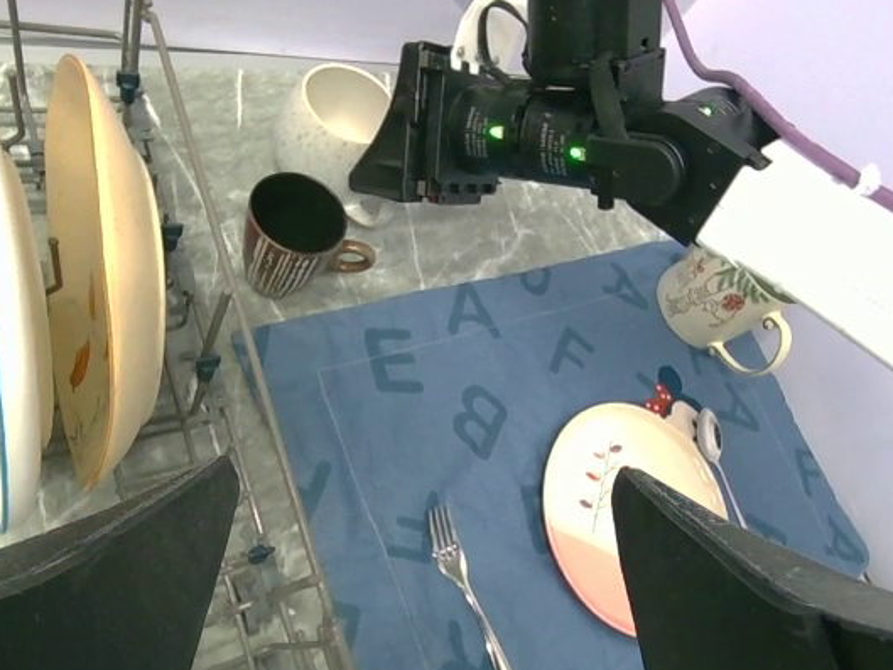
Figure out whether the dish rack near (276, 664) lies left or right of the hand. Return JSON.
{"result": "left"}
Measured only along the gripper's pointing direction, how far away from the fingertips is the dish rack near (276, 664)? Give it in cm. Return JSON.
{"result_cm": 5.7}
